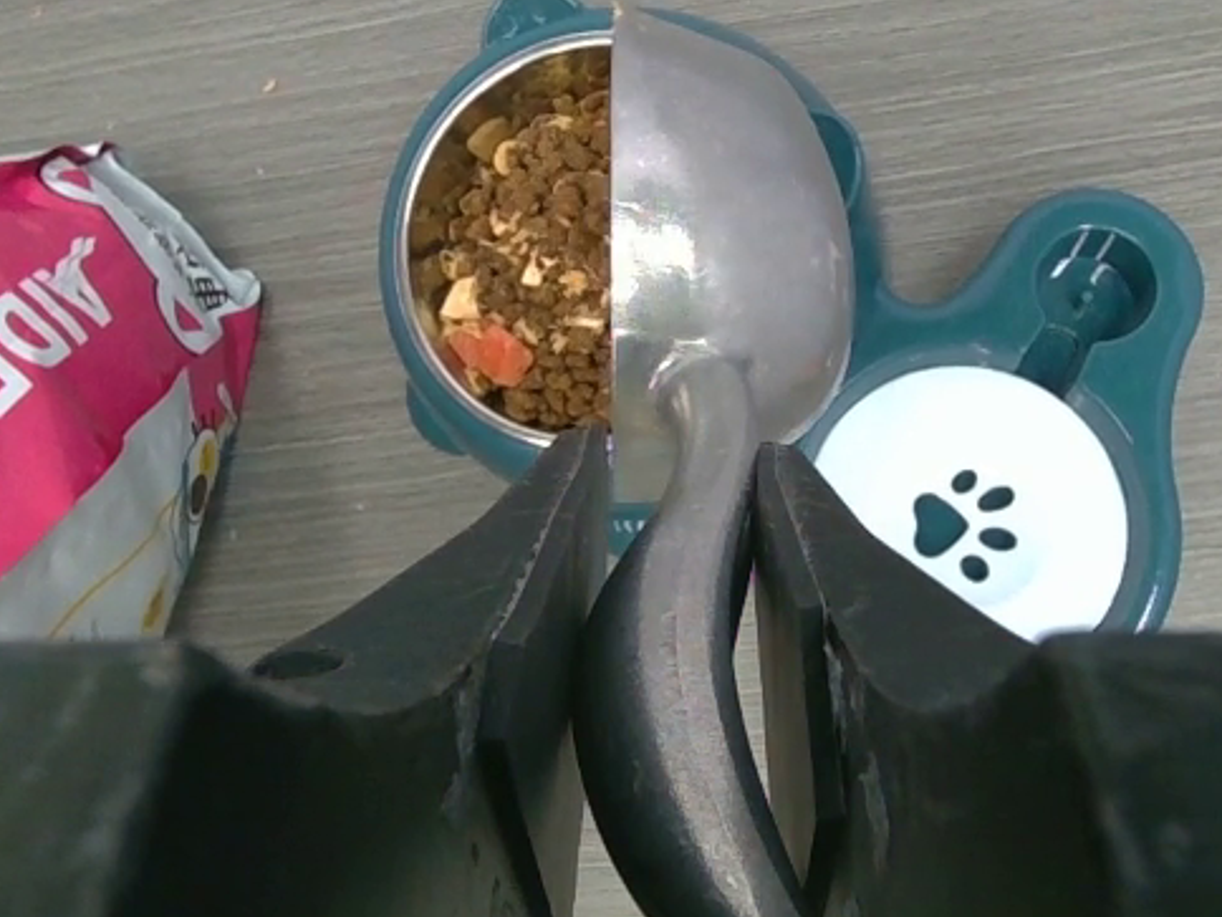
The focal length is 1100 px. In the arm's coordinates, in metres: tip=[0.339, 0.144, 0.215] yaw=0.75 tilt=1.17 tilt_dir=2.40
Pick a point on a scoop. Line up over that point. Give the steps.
Scoop: at (730, 213)
Going straight down, the gripper lands at: (673, 465)
Offset right in the picture ≈ 0.006 m
Offset up in the picture ≈ 0.039 m
Picture right, in the arm's axes = (cos(yaw), sin(yaw)) = (cos(0.75), sin(0.75)) = (0.732, 0.682)
Picture up, in the arm's axes = (-sin(yaw), cos(yaw)) = (-0.682, 0.732)
Move = offset right * picture right + offset up * picture up = 0.006 * (0.732, 0.682) + 0.039 * (-0.682, 0.732) = (-0.022, 0.033) m
New position = tip + move = (0.339, 0.144) + (-0.022, 0.033) = (0.317, 0.177) m
Length of the move = sqrt((-0.022)^2 + 0.033^2) = 0.040 m
Lined up before the move (within 0.02 m)? 0.040 >= 0.02, so no
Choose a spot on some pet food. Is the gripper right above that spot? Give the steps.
Pet food: at (528, 238)
Going straight down, the gripper lands at: (673, 465)
Offset right in the picture ≈ -0.070 m
Offset up in the picture ≈ 0.090 m
Picture right, in the arm's axes = (cos(yaw), sin(yaw)) = (cos(0.75), sin(0.75)) = (0.732, 0.682)
Picture up, in the arm's axes = (-sin(yaw), cos(yaw)) = (-0.682, 0.732)
Move = offset right * picture right + offset up * picture up = -0.070 * (0.732, 0.682) + 0.090 * (-0.682, 0.732) = (-0.113, 0.018) m
New position = tip + move = (0.339, 0.144) + (-0.113, 0.018) = (0.226, 0.162) m
Length of the move = sqrt((-0.113)^2 + 0.018^2) = 0.114 m
Lined up (within 0.02 m)? 0.114 >= 0.02, so no
